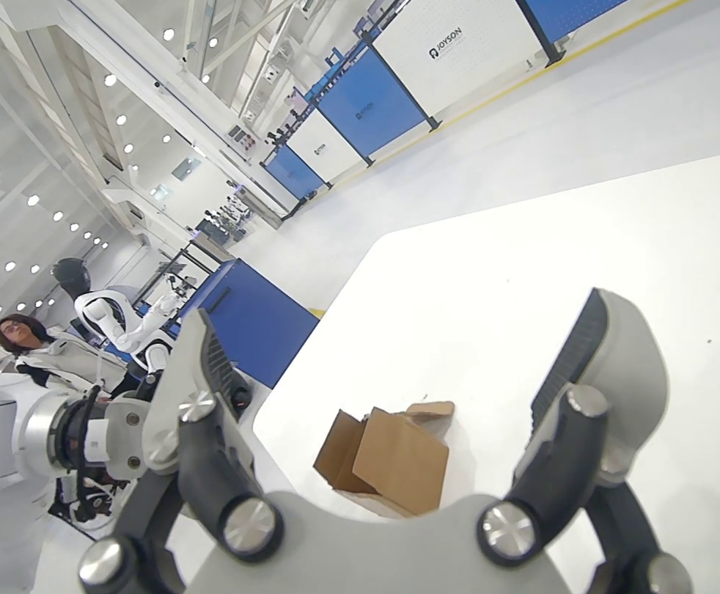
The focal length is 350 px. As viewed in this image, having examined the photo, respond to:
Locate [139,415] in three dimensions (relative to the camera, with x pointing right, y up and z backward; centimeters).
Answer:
(-19.4, -10.5, -31.6)

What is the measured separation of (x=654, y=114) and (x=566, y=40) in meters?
1.785

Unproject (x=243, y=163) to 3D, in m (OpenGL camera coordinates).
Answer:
(-1.722, 2.051, -5.309)

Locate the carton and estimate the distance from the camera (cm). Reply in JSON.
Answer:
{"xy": [398, 463], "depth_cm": 36.4}

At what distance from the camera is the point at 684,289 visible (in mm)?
321

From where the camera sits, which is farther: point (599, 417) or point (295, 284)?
point (295, 284)

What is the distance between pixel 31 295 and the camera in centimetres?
574.5

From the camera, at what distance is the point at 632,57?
1.932 meters

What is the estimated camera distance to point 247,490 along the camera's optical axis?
6.5 cm

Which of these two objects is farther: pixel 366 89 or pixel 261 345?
pixel 366 89

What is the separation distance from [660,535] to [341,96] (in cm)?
474.0

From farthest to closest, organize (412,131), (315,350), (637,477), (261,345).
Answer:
(412,131)
(261,345)
(315,350)
(637,477)

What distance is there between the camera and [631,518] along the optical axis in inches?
2.63

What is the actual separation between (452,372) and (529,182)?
5.806 feet

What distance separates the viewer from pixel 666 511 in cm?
23.6

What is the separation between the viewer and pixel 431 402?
45.4 centimetres

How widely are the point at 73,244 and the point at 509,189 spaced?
715.6 centimetres

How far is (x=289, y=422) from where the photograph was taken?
2.255 feet
